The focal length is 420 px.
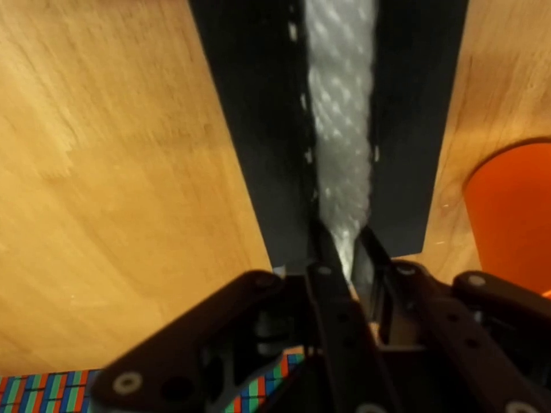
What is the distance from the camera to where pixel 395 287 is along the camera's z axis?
0.395 feet

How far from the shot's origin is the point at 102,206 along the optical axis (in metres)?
0.245

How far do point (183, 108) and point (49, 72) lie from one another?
5.7 centimetres

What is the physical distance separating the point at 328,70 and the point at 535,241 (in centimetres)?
12.9

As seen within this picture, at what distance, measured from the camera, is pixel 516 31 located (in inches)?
6.88

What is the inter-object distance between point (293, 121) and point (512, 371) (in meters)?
0.085

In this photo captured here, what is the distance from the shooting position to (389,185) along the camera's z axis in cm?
15.6

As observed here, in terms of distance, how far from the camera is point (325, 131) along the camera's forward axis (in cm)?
13.3

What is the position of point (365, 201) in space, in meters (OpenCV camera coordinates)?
(0.034, -0.002, 0.158)

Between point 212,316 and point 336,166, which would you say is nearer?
point 212,316

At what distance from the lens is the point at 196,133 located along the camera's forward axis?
207 mm

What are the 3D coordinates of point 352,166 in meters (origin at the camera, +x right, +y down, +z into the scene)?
(0.026, -0.014, 0.145)

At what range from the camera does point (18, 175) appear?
0.222m

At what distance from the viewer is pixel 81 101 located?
0.619 ft

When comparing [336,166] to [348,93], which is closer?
[348,93]

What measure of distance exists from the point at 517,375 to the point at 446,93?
0.264ft

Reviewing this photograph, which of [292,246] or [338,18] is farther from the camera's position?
[292,246]
